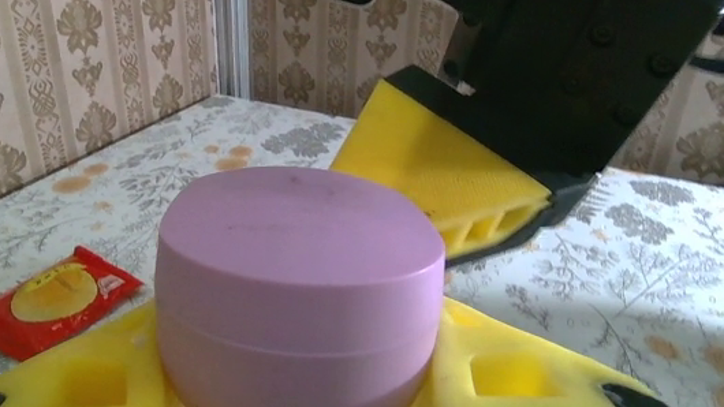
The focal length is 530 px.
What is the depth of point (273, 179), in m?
0.084
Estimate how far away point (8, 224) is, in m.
0.523
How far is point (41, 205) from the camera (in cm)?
55.7
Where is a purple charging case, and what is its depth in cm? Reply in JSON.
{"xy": [301, 280], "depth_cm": 5.6}
